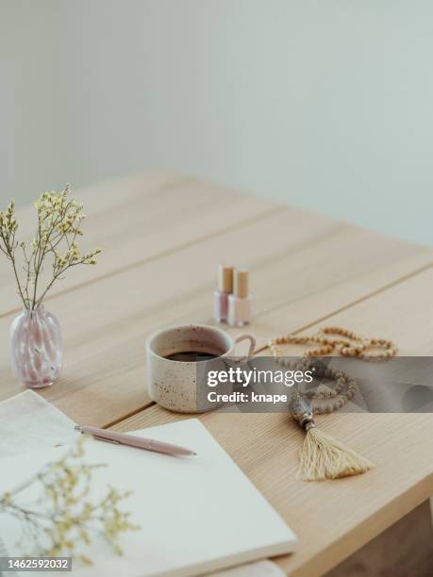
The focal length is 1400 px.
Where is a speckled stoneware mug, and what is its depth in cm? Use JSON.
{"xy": [184, 372], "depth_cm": 149.4}
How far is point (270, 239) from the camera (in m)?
1.97
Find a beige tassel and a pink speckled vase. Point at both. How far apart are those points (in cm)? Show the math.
Beige tassel: pixel (324, 449), depth ≈ 142.6 cm
Pink speckled vase: pixel (36, 348), depth ≈ 155.8 cm
Gap across the image ≈ 32.6 cm
Depth gap = 155.8 - 142.6 = 13.2 cm
Straight-line distance = √(gap across the image² + depth gap²) = √(32.6² + 13.2²) = 35.2 cm
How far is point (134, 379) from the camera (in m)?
1.59
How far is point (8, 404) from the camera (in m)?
1.52
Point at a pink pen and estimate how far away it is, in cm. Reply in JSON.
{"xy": [135, 441], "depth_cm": 142.6}
